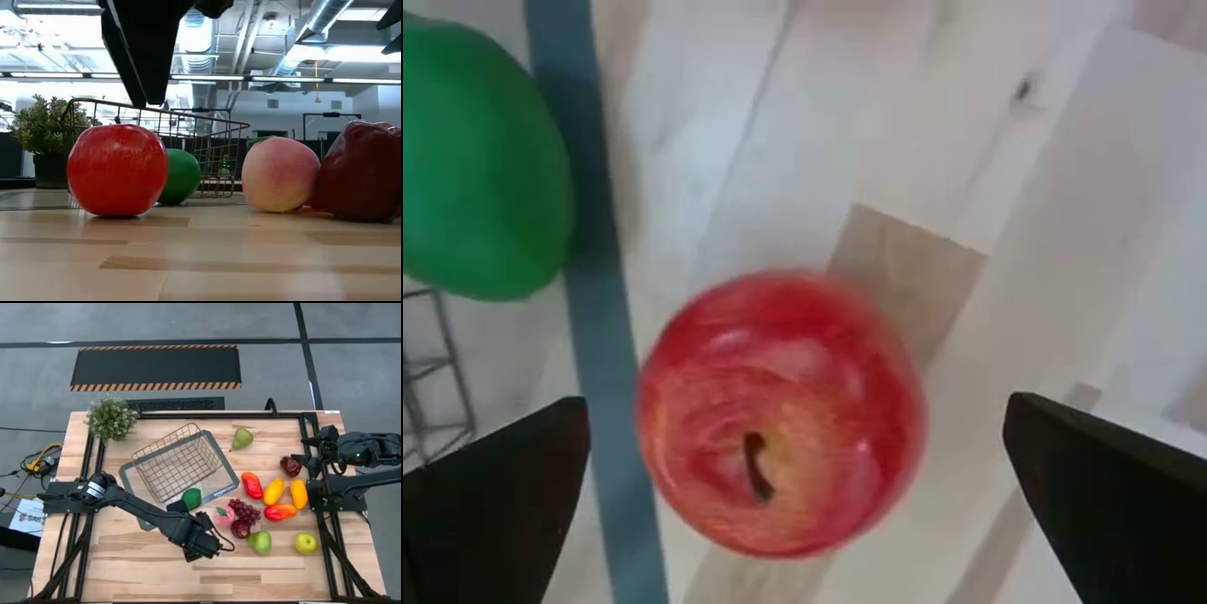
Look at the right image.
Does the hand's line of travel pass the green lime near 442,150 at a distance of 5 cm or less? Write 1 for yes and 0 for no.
0
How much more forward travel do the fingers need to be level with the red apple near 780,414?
2.4 cm
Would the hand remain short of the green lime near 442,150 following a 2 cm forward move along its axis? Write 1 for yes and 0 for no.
1
